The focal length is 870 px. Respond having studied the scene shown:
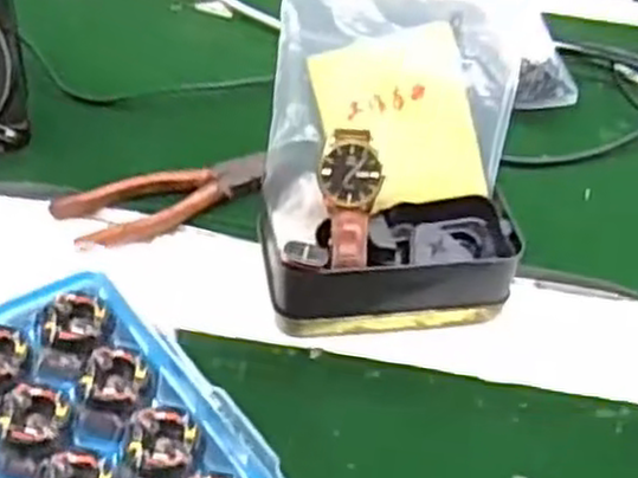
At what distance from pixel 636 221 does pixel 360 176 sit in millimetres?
212

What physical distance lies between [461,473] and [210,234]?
22.0cm

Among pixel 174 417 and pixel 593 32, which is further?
pixel 593 32

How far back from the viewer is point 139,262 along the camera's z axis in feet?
1.707

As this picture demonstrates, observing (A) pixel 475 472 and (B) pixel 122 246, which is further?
(B) pixel 122 246

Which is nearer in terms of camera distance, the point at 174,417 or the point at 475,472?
the point at 174,417

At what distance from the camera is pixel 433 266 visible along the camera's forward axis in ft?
1.596

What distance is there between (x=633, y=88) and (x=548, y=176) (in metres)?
0.136

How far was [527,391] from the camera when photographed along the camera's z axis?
476 millimetres

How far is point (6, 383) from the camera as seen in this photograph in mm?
375

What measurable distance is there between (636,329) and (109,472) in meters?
0.327

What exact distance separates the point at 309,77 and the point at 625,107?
0.302 meters

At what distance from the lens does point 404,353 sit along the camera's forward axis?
1.604 feet

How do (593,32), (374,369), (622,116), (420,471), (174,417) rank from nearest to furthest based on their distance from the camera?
(174,417)
(420,471)
(374,369)
(622,116)
(593,32)

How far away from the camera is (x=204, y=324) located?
0.484 meters

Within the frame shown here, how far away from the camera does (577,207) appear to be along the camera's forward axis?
0.601 metres

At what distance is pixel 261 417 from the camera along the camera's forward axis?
451 millimetres

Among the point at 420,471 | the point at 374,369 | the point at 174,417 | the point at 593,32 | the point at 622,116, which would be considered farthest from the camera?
the point at 593,32

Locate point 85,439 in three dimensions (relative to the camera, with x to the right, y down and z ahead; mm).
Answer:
(-96, 83, 359)

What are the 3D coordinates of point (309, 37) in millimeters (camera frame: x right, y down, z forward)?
(-5, -113, 497)

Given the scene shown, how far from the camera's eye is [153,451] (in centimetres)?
35.6

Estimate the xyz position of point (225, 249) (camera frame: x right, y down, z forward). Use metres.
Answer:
(-0.058, 0.006, 0.546)

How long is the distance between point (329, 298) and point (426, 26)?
0.166 m
